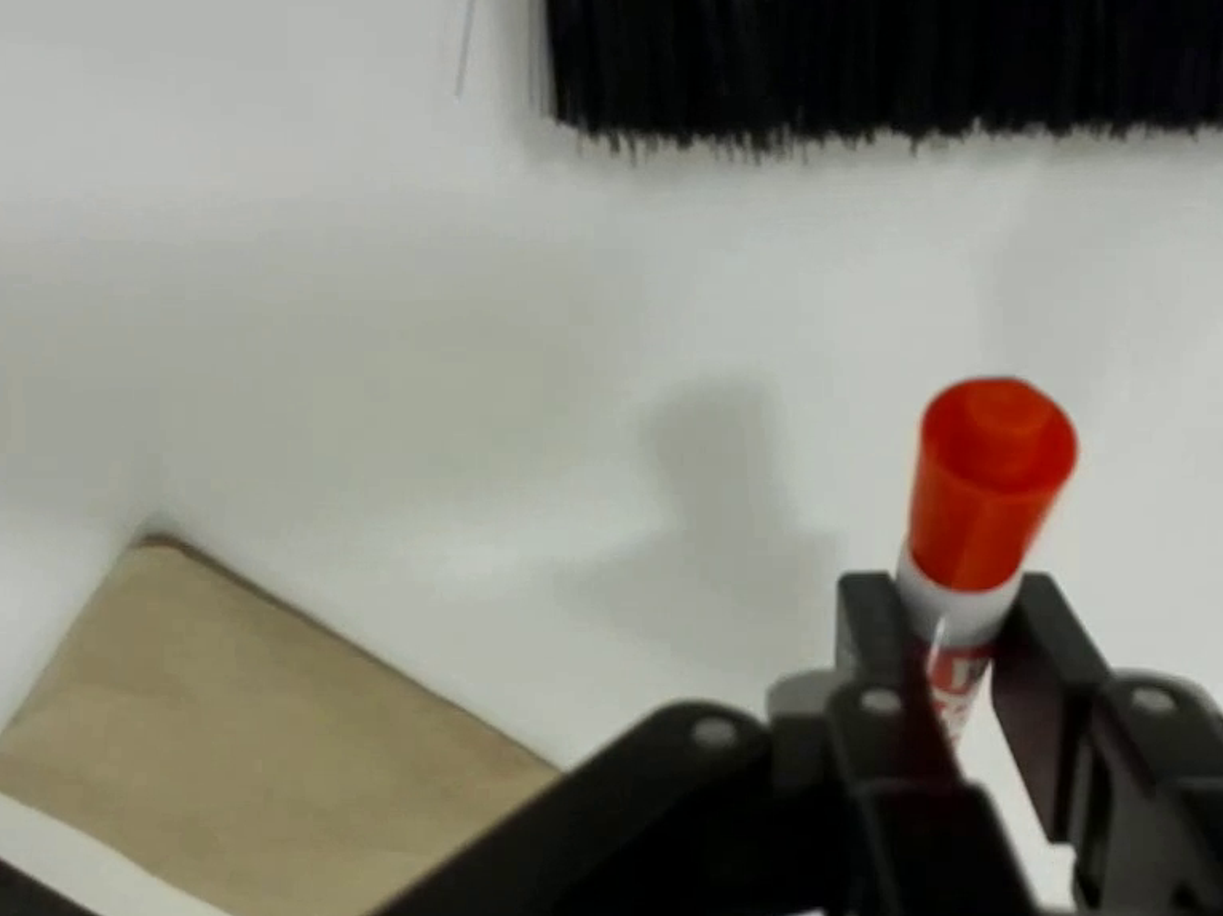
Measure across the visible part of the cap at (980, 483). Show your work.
Actual span ≈ 1.6 cm
Edge pixels: (916, 475), (1057, 493)
Apparent span = √((1057 - 916)² + (493 - 475)²) = 142 px
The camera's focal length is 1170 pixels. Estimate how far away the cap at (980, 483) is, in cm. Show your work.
Depth = focal length × actual span / apparent span = 1170 × 1.6 / 142 = 13.2 cm
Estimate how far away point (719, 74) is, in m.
0.145
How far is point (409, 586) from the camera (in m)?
0.226
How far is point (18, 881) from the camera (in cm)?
153.6
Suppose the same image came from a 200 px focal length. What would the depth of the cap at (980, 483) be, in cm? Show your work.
Depth = focal length × actual span / apparent span = 200 × 1.6 / 142 = 2.3 cm
